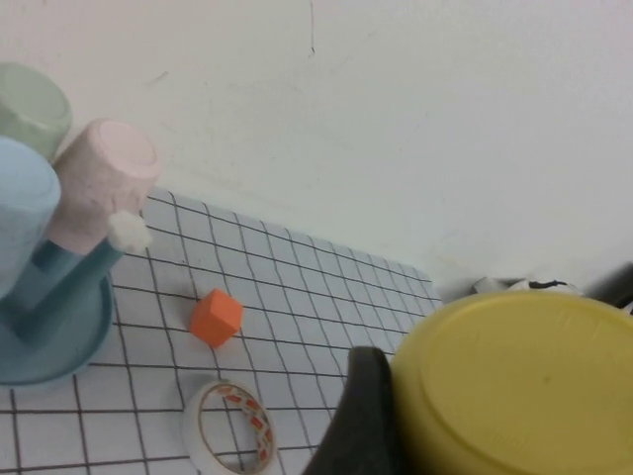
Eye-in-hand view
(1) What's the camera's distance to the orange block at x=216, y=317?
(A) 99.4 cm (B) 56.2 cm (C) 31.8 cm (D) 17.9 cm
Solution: (B)
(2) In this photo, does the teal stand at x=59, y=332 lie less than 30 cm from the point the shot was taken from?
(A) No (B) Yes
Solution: (A)
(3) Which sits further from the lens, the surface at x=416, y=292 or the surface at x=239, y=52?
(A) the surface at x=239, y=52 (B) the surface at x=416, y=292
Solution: (B)
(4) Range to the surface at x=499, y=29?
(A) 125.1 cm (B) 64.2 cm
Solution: (B)
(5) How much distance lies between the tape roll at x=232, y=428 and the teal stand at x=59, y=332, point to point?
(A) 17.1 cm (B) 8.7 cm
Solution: (A)
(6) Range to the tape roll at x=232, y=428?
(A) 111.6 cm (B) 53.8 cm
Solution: (B)
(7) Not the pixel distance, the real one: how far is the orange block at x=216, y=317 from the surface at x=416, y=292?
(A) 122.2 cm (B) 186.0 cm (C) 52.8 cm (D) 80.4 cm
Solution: (C)
